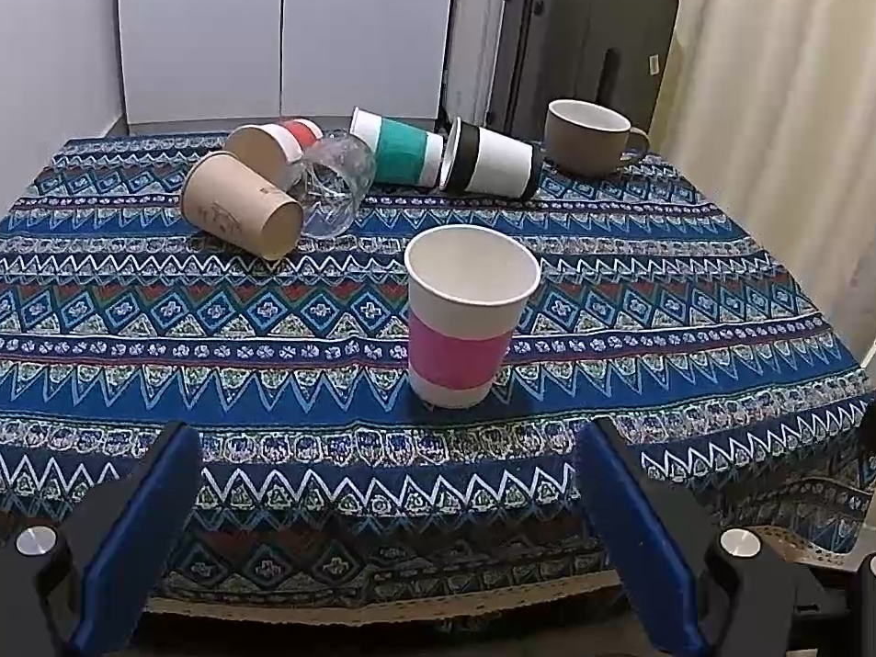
How wide should I open the fingers to get around the upright pink-banded cup at (x=468, y=326), in m? Leave out the unit. -> 0.060
Estimate the camera's range to the table at (x=114, y=363). Give it in m. Leave out the unit. -> 0.340
Need to know how long the upright pink-banded cup at (x=468, y=326) is before moving on. Give it in m. Leave out the unit. -> 0.107
Next: the upright pink-banded cup at (x=468, y=326) or the brown paper cup at (x=243, y=216), which is closer to the camera? -> upright pink-banded cup
